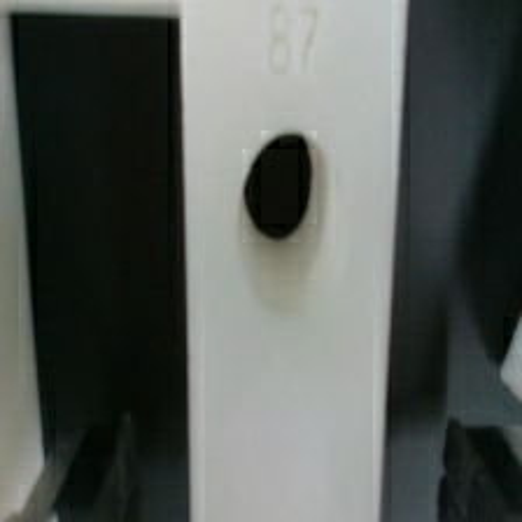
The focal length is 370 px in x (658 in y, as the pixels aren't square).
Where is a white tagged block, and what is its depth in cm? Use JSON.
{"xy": [290, 339], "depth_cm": 5.6}
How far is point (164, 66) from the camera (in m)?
0.077
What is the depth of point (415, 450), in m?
0.091
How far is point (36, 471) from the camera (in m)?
0.087
